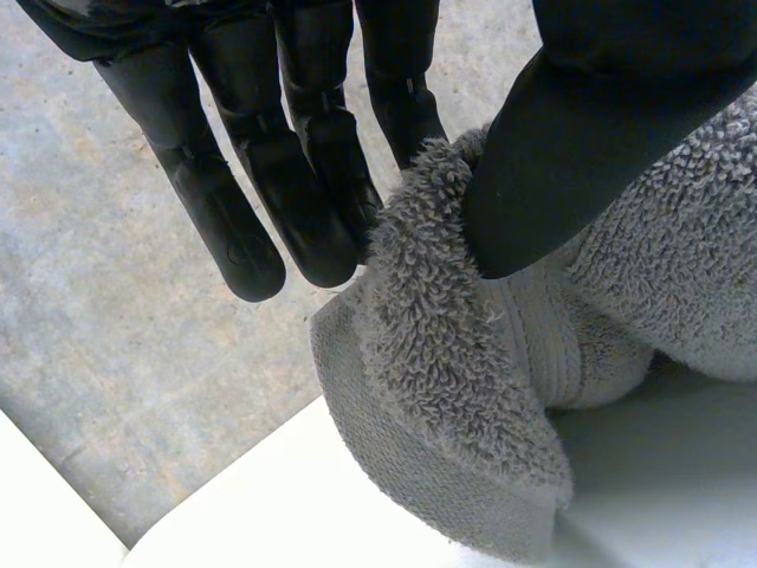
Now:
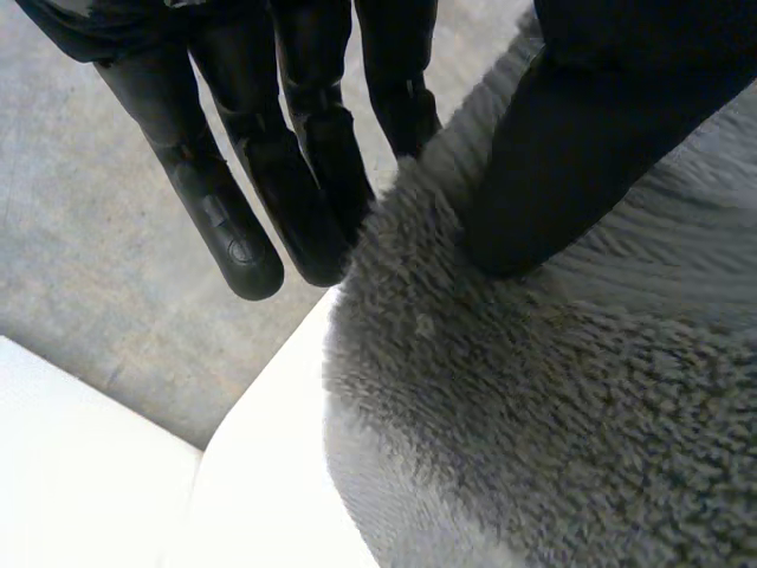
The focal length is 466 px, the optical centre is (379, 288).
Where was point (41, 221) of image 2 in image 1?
[64, 305]
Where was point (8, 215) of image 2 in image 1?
[38, 295]
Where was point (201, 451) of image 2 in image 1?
[128, 548]
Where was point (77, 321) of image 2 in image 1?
[59, 397]
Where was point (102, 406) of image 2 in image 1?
[52, 483]
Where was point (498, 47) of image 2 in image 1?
hidden
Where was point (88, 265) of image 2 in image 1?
[88, 350]
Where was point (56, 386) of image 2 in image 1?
[17, 455]
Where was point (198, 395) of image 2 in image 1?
[143, 491]
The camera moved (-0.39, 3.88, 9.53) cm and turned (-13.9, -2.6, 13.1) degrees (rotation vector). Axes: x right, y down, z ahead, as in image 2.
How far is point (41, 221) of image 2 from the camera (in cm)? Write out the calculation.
Same point in image 1: (64, 305)
Lens distortion: small
Corrected for the turn = (64, 305) rotated by (13.9, 2.6, -13.1) degrees = (92, 260)
Parallax in x = 92 − 41 = 51 px
Pixels from centre = 92 − 379 = -287 px
Depth = (focal length × move right − pixels from centre × move ahead) / parallax = (466 × (-0.39) − (-287) × 9.53) / 51 = (-181.74 − (-2735.11)) / 51 = 2553.37 / 51 = 50.1 cm
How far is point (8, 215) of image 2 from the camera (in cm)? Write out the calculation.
Same point in image 1: (38, 295)
Lens distortion: small
Corrected for the turn = (38, 295) rotated by (13.9, 2.6, -13.1) degrees = (65, 257)
Parallax in x = 65 − 8 = 57 px
Pixels from centre = 65 − 379 = -314 px
Depth = (focal length × move right − pixels from centre × move ahead) / parallax = (466 × (-0.39) − (-314) × 9.53) / 57 = (-181.74 − (-2992.42)) / 57 = 2810.68 / 57 = 49.3 cm
